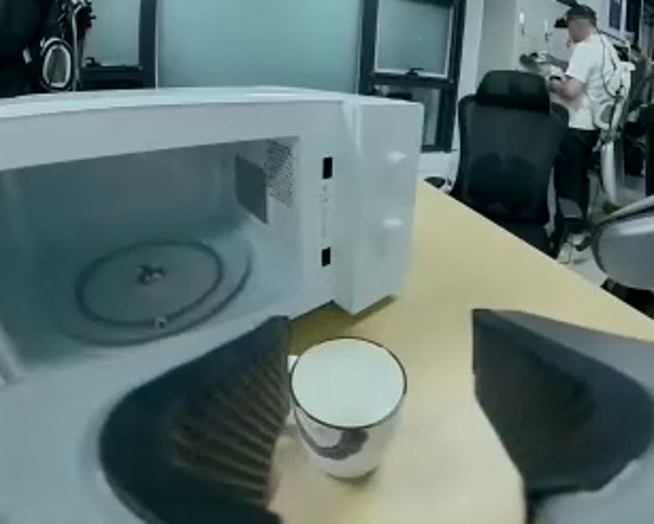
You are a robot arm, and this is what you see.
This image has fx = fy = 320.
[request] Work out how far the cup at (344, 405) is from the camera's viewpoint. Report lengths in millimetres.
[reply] 207 mm.
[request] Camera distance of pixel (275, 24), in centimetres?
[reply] 197.6 cm.
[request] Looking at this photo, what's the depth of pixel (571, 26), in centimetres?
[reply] 127.3 cm.
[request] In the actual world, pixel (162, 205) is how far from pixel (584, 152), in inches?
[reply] 87.6 in.
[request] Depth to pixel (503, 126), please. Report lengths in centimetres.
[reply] 122.7 cm.
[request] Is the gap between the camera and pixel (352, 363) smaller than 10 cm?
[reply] No.
